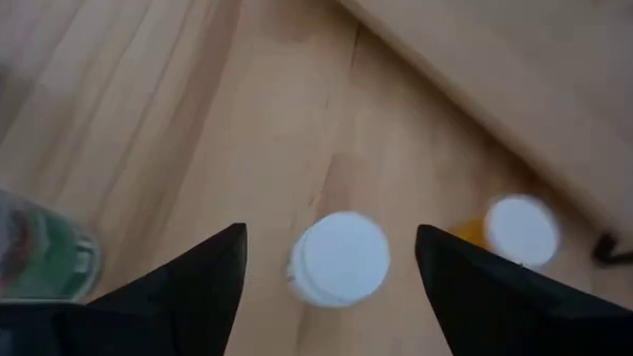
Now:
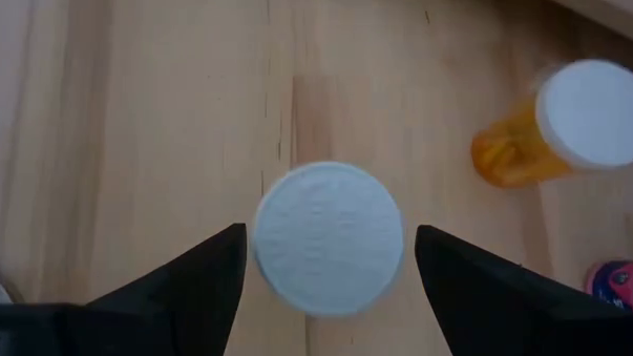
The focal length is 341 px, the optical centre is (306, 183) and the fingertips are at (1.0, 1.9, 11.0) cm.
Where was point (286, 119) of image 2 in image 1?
[321, 181]
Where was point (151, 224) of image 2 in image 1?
[210, 227]
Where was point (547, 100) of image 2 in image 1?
[492, 217]
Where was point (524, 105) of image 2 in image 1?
[480, 215]
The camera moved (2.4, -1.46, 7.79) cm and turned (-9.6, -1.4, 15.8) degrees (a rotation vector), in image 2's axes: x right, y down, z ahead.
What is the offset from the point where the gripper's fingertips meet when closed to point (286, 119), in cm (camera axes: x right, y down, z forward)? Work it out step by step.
In image 1: (321, 181)
Lens distortion: small
Without the rotation = (321, 181) rotated by (9.6, 1.4, -15.8) degrees = (321, 119)
Parallax in x = 321 - 286 = 35 px
Pixels from centre = 321 - 306 = 15 px
Depth = (focal length * move right - pixels from centre * move ahead) / parallax = (341 * 2.4 - 15 * 7.79) / 35 = (818.4 - 116.85) / 35 = 701.55 / 35 = 20.0 cm
Right of the camera = (x - centre x) * depth / focal length = (286 - 306) * 20.0 / 341 = -1.2 cm
Down from the camera = (y - centre y) * depth / focal length = (119 - 183) * 20.0 / 341 = -3.8 cm
Offset = (right, down, depth) - fingertips = (-1.2, -3.8, 20.0) - (1.0, 1.9, 11.0) = (-2.2, -5.7, 9.0) cm
If I closed now, would that point be between the fingertips? no
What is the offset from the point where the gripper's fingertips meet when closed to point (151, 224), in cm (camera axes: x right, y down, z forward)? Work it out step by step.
In image 1: (210, 227)
Lens distortion: small
Without the rotation = (210, 227) rotated by (9.6, 1.4, -15.8) degrees = (228, 193)
Parallax in x = 228 - 151 = 77 px
Pixels from centre = 228 - 306 = -78 px
Depth = (focal length * move right - pixels from centre * move ahead) / parallax = (341 * 2.4 - (-78) * 7.79) / 77 = (818.4 - (-607.62)) / 77 = 1426.02 / 77 = 18.5 cm
Right of the camera = (x - centre x) * depth / focal length = (151 - 306) * 18.5 / 341 = -8.4 cm
Down from the camera = (y - centre y) * depth / focal length = (224 - 183) * 18.5 / 341 = 2.2 cm
Offset = (right, down, depth) - fingertips = (-8.4, 2.2, 18.5) - (1.0, 1.9, 11.0) = (-9.4, 0.3, 7.5) cm
If I closed now, would that point be between the fingertips? no
